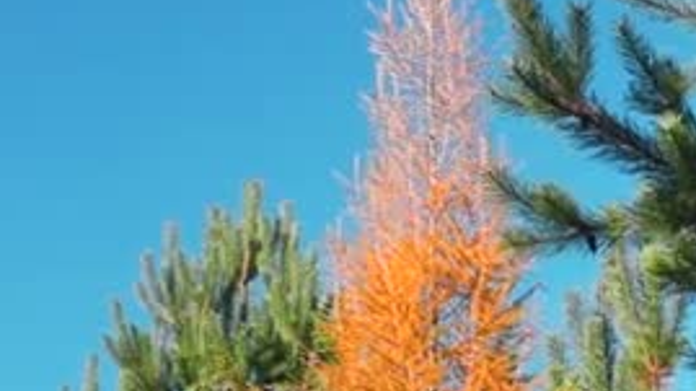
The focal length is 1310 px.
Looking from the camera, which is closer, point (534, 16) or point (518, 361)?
point (534, 16)

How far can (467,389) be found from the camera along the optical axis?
829 cm

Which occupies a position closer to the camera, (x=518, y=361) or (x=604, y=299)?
(x=604, y=299)

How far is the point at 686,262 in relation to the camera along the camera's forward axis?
348cm

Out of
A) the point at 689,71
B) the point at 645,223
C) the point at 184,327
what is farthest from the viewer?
the point at 184,327

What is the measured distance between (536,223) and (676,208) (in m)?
0.47

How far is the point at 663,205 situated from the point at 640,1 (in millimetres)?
1178

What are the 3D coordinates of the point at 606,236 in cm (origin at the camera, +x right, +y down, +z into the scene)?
(74, 12, 371)

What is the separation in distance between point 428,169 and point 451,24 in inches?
60.9

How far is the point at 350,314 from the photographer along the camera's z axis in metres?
9.02

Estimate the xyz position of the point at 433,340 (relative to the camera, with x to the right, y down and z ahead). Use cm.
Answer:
(57, 96, 865)

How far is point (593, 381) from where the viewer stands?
680 centimetres

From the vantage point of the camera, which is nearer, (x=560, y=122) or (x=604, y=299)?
(x=560, y=122)

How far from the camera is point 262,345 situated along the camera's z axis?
503 inches

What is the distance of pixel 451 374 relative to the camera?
854 centimetres

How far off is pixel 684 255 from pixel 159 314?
1065 cm

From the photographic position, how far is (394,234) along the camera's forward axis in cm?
952

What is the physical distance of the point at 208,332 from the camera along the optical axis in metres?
12.7

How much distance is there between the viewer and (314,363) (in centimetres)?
1050

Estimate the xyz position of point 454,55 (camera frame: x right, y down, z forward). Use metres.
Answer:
(0.89, -1.16, 10.90)

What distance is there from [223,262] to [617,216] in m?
10.5

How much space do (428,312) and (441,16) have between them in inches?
127

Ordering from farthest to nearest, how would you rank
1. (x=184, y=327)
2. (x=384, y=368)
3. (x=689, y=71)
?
(x=184, y=327), (x=384, y=368), (x=689, y=71)
